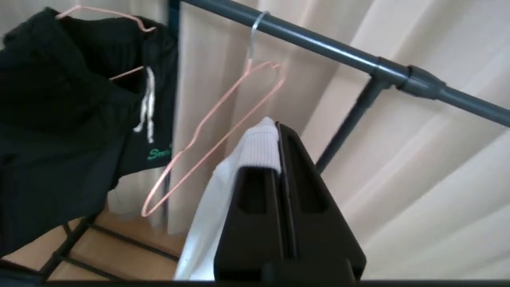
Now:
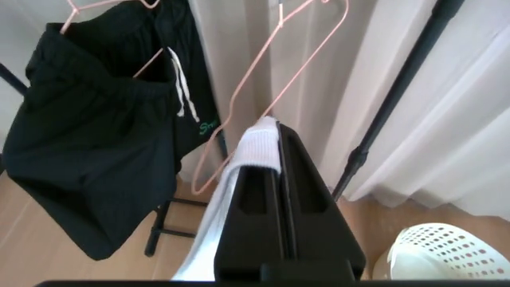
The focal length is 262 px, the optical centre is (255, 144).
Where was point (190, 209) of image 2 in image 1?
[108, 241]
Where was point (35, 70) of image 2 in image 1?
[15, 39]
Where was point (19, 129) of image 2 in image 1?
out of view
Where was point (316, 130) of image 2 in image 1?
hidden
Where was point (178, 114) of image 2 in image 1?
[135, 129]
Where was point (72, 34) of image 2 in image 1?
[65, 24]
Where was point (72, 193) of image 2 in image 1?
out of view
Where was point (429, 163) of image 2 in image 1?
hidden
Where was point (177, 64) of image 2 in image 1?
[150, 84]
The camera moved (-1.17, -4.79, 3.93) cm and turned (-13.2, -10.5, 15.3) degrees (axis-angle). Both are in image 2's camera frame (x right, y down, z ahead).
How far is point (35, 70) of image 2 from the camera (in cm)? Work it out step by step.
In image 1: (15, 39)
Lens distortion: small
Corrected for the turn = (15, 39) rotated by (13.2, 10.5, -15.3) degrees = (51, 45)
Disparity in y = 45 − 70 = -25 px
Pixels from centre = 45 − 144 = -99 px
Depth = (focal length × move down − pixels from centre × move ahead) / disparity = (262 × (-4.79) − (-99) × 3.93) / (-25) = (-1254.98 − (-389.07)) / (-25) = -865.91 / (-25) = 34.6 cm
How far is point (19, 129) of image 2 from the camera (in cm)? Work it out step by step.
In image 1: out of view, so can't triangulate
Depth by eye ≈ 34.9 cm
